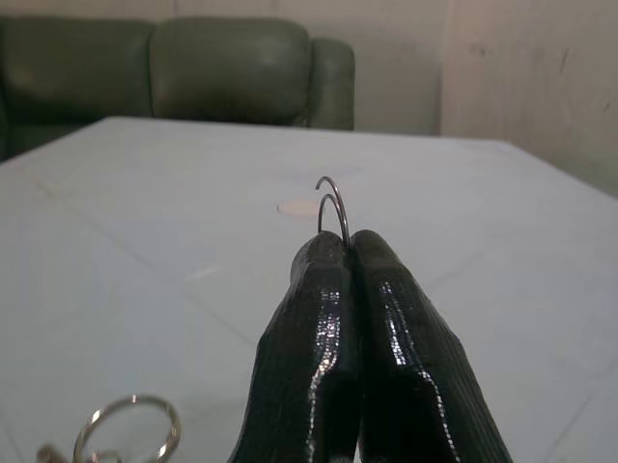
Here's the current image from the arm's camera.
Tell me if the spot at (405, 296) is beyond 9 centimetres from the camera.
no

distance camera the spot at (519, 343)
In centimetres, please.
23 centimetres

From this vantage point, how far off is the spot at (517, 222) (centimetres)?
40 centimetres

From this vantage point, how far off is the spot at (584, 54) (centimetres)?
80 centimetres

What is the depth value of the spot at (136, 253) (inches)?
12 inches

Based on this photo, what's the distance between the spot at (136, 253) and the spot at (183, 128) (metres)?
0.64 metres

